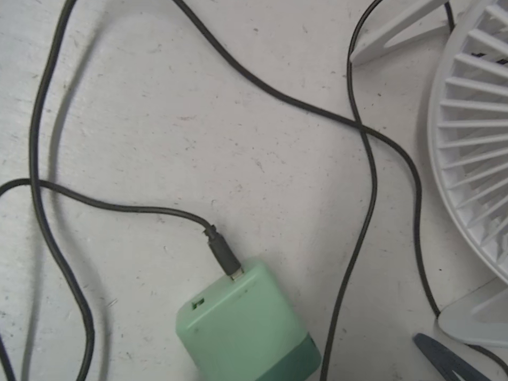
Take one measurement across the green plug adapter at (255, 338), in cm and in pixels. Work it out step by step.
Actual span ~ 4.0 cm
Opposite edges: (202, 373), (294, 314)
Span in pixels = sqrt((294 - 202)**2 + (373 - 314)**2) = 109 px
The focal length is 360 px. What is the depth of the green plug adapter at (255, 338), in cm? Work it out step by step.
Distance = focal length * actual span / span in pixels = 360 * 4.0 / 109 = 13.2 cm
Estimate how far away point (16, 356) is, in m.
0.137
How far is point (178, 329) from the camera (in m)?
0.134
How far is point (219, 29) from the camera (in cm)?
15.9
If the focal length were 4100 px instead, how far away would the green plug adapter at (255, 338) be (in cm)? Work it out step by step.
Distance = focal length * actual span / span in pixels = 4100 * 4.0 / 109 = 150.5 cm
